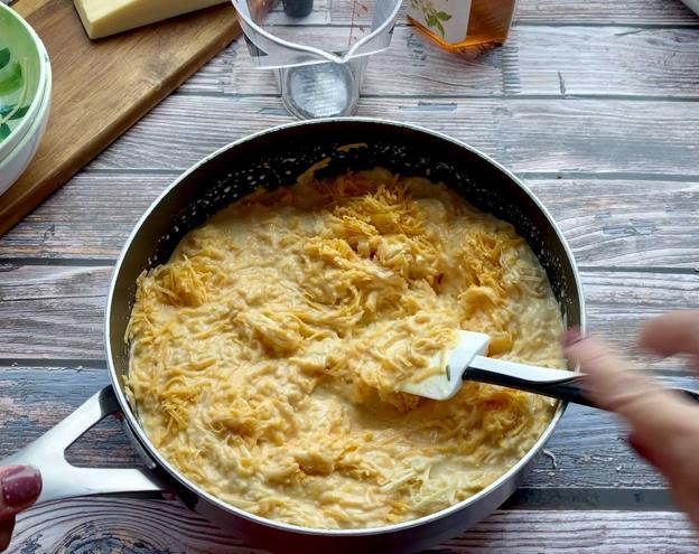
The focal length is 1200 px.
1. Find the distance between the spot at pixel x=466, y=420 and the camera. (Unit: millimetres)
Approx. 766 millimetres.
2. Find the distance between the pan rim and the camera. (Unit: millimetres)
Approx. 675 millimetres.
3. Find the distance between the spot at pixel x=196, y=456 and the camera. (Unit: millimetres)
Approx. 752 millimetres.
4. Find the distance between the spot at pixel x=352, y=259 and the camera. (Unit: millimetres)
Approx. 836 millimetres.
5. Find the distance between the spot at pixel x=58, y=278 and the camera. (Unit: millimetres)
Approx. 880 millimetres.
6. Distance of the pan rim @ x=296, y=527 relative to the spot at pixel x=352, y=259, in millimetres?
Approx. 224 millimetres.
7. From the spot at pixel x=466, y=420, how far is the spot at pixel x=58, y=278, in millimetres?
Approx. 322 millimetres.
